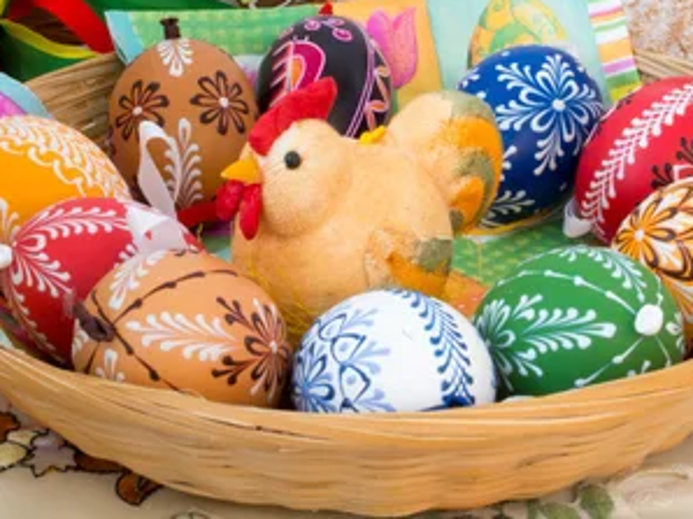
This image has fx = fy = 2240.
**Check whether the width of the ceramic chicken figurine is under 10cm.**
Yep

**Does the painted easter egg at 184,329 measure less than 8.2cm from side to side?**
Yep

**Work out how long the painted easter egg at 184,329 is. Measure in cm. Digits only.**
5.9

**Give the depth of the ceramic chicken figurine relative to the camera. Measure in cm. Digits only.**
68.1

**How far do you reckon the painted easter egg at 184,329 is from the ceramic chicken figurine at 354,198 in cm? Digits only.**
8.2

